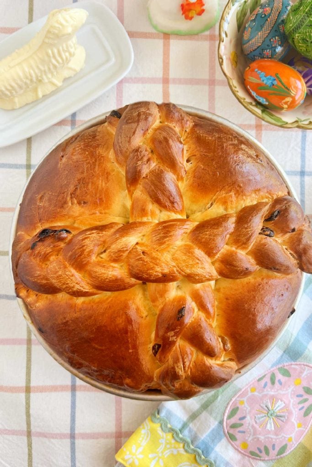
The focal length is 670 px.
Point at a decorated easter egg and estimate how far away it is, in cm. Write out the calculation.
Pixel: (275, 84)
Edge pixels: (245, 70), (304, 99)
Size in pixels = sqrt((304 - 245)**2 + (99 - 70)**2) = 66 px
True size ~ 5.9 cm
Distance from the camera = focal length * true size / size in pixels = 670 * 5.9 / 66 = 59.9 cm
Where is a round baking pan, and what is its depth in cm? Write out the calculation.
Pixel: (149, 392)
Edge pixels: (93, 385), (219, 116)
Size in pixels = sqrt((219 - 93)**2 + (385 - 116)**2) = 297 px
True size ~ 24.6 cm
Distance from the camera = focal length * true size / size in pixels = 670 * 24.6 / 297 = 55.5 cm
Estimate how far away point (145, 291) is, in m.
0.50
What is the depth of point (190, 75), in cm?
65.0
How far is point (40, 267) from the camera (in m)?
0.49
